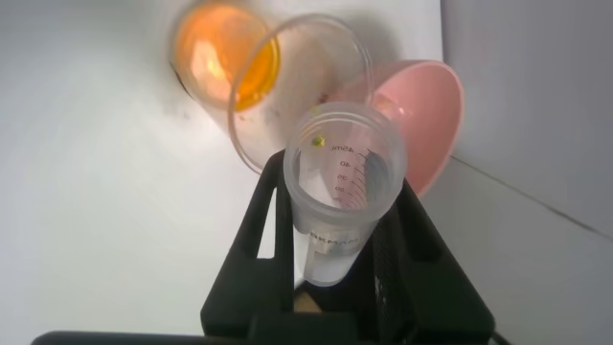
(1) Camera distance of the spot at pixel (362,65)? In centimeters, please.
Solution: It's roughly 28.1 cm from the lens.
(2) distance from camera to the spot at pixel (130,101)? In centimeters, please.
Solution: I'd say 19.8 cm.
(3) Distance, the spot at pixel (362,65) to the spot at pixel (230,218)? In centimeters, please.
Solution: Best guess: 18.6 cm.
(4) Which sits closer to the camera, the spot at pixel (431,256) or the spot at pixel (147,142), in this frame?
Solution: the spot at pixel (431,256)
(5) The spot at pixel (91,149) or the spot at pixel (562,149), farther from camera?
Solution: The more distant is the spot at pixel (562,149).
